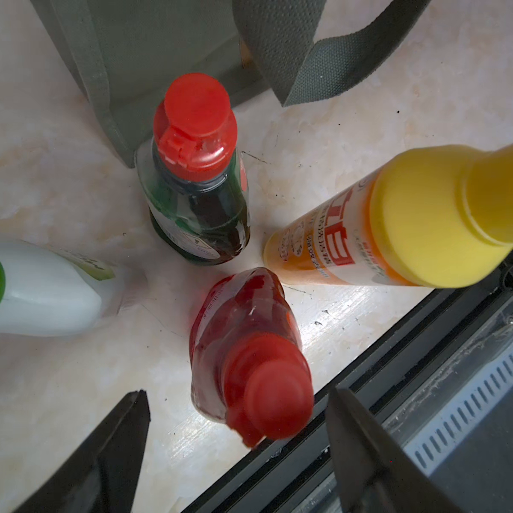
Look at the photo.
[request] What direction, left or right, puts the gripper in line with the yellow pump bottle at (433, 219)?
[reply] right
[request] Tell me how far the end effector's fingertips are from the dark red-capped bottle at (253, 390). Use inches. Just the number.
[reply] 0.6
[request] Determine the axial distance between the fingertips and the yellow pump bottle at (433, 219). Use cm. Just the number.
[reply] 2.8
